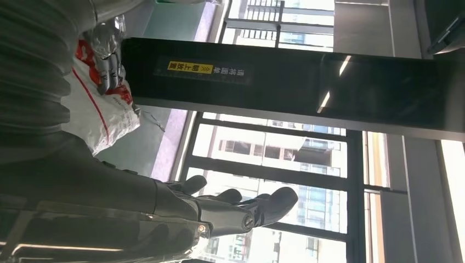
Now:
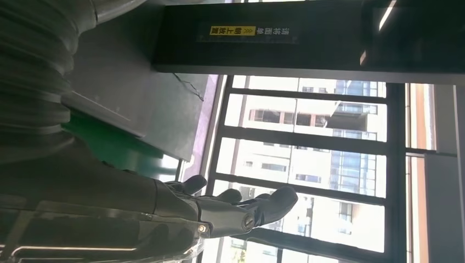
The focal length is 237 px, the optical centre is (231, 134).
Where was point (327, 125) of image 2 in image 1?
[294, 159]
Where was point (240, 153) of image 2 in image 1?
[208, 184]
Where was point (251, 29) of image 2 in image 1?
[209, 68]
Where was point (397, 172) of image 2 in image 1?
[357, 208]
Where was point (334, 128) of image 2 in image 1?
[302, 162]
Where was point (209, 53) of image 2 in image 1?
[165, 87]
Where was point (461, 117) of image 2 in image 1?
[409, 158]
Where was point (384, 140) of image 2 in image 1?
[345, 176]
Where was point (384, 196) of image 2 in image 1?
[345, 232]
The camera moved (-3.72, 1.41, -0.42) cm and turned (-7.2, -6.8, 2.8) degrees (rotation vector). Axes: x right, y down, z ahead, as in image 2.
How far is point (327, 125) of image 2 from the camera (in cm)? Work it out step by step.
Match in image 1: (294, 159)
Lens distortion: small
Corrected for the turn = (294, 159) rotated by (7.2, 6.8, -2.8) degrees = (325, 126)
Parallax in x = 325 - 327 = -2 px, too small to triangulate
Depth ~ 268.8 cm
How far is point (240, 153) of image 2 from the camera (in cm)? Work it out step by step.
Match in image 1: (208, 184)
Lens distortion: small
Corrected for the turn = (208, 184) rotated by (7.2, 6.8, -2.8) degrees = (238, 154)
Parallax in x = 238 - 240 = -2 px, too small to triangulate
Depth ~ 286.9 cm
